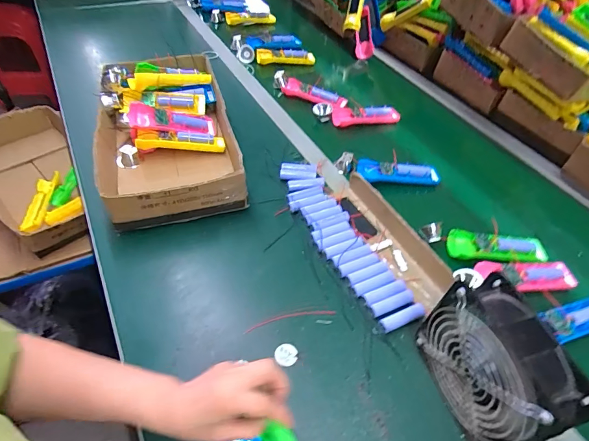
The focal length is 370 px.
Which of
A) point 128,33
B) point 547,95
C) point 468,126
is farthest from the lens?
point 128,33

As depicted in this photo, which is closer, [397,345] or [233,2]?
[397,345]

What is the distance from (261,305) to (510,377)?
0.298 meters

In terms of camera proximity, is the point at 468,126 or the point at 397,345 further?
the point at 468,126

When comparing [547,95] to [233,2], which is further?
[233,2]

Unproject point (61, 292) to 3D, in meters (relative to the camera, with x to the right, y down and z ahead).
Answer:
(-0.629, 0.196, 1.000)

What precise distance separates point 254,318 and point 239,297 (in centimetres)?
3.9

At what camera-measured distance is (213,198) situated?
1.893 feet

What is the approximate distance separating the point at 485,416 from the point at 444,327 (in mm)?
91

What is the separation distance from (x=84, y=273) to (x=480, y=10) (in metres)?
1.258

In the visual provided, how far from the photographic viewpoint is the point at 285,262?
22.11 inches

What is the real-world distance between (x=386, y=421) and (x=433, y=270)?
22.5 centimetres

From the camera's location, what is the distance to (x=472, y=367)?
1.250ft

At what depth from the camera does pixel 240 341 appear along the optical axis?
0.478 metres

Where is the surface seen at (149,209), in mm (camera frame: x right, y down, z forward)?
(-217, -16, 554)

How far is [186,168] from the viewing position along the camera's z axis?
0.710 meters

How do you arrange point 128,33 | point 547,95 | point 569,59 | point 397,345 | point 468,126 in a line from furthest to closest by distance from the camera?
point 128,33 > point 468,126 > point 547,95 > point 569,59 > point 397,345

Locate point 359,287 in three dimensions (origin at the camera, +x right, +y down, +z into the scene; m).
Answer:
(0.094, 0.096, 0.532)

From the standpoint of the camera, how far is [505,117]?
0.876 meters

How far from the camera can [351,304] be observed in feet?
1.701

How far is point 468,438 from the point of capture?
406 mm

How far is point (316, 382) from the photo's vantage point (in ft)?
1.472

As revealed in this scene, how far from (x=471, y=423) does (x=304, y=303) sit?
23.6cm
